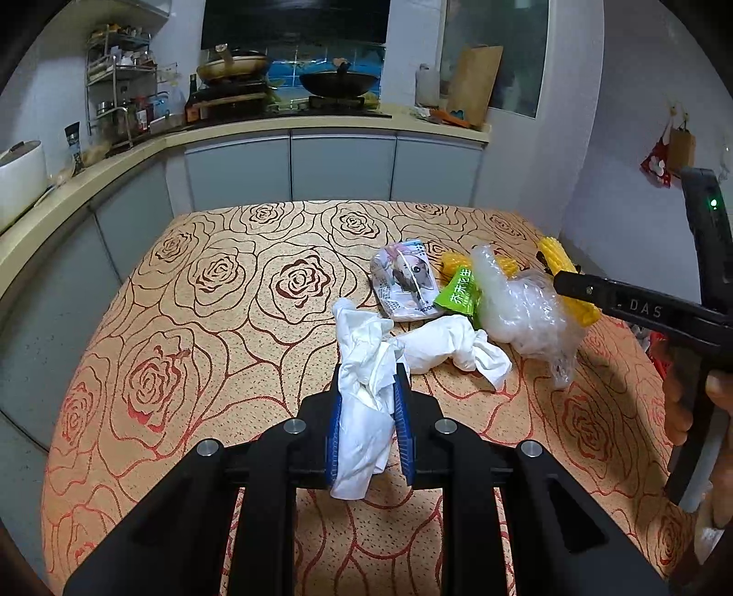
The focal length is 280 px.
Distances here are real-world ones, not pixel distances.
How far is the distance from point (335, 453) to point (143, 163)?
2.860 feet

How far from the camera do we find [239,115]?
2.633 ft

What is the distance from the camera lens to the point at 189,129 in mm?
702

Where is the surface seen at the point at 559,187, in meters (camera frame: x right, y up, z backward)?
(0.733, 0.444, -0.823)

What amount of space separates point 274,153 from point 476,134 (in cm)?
75.6

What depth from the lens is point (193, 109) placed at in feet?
2.891

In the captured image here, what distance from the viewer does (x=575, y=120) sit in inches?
24.81

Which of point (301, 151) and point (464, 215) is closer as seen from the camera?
point (464, 215)

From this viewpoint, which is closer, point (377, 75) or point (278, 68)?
point (278, 68)

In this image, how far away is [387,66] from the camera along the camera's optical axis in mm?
1057

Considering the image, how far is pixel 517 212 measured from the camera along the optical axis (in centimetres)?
87.3

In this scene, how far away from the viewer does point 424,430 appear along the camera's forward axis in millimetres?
76

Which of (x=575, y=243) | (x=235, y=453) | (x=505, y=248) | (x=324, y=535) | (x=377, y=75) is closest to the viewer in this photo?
(x=235, y=453)

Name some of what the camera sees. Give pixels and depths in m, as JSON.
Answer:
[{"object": "white tissue", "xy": [364, 413], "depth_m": 0.091}, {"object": "table", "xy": [206, 321], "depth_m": 0.227}]

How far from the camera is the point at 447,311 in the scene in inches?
9.03

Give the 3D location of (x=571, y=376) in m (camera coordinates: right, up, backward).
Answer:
(0.192, -0.067, -0.206)

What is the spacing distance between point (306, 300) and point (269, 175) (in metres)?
0.764

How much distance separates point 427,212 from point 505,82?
86.6 cm
